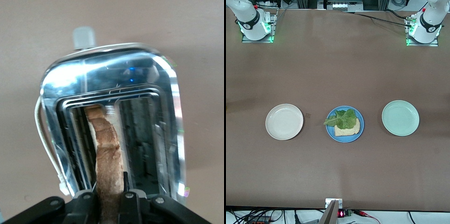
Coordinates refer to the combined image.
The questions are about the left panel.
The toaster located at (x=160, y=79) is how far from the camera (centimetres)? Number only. 17.7
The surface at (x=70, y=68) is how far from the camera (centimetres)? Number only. 18.5
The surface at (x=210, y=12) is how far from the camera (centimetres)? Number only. 30.9
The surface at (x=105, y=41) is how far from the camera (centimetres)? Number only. 34.6
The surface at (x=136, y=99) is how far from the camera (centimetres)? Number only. 19.0
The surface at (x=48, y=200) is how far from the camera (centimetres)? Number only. 11.3
